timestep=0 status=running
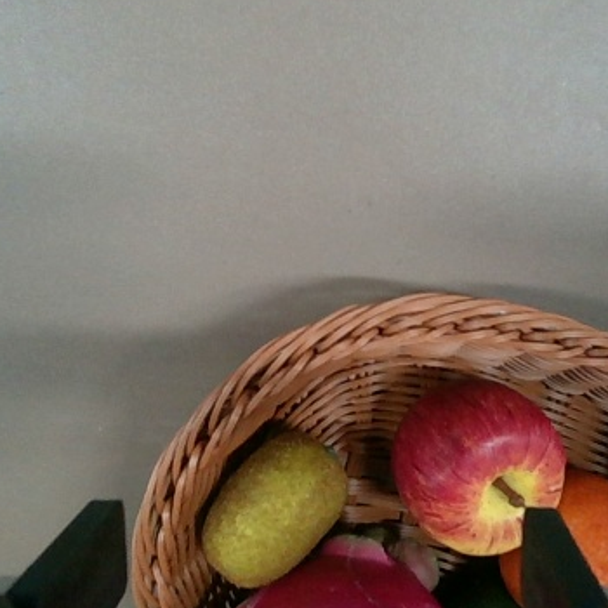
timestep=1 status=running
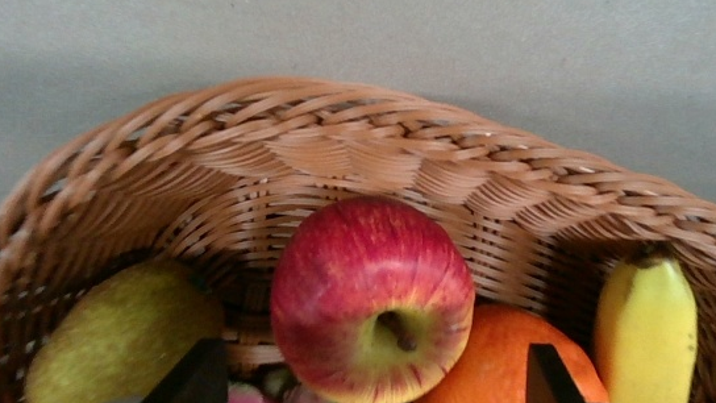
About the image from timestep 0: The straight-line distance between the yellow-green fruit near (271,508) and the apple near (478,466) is 83 millimetres.
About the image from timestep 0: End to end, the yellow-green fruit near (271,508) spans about 65 millimetres.
